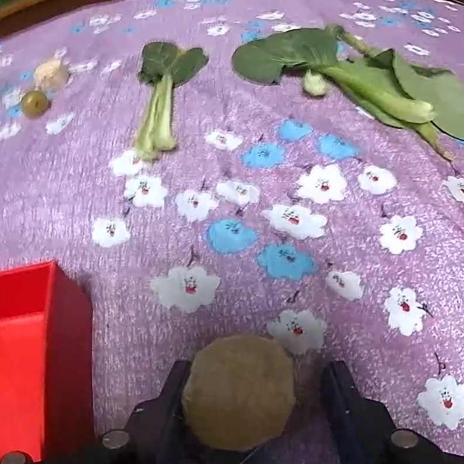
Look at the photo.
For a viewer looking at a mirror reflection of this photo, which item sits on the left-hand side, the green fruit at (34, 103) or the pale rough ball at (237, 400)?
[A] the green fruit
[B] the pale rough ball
B
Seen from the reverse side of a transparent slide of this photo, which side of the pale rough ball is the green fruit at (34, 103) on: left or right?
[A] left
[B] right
B
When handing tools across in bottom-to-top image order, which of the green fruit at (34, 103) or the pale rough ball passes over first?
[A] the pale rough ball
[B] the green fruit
A
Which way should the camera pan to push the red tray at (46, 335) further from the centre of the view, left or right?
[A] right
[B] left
A
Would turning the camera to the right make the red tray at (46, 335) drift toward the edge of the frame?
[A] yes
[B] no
A
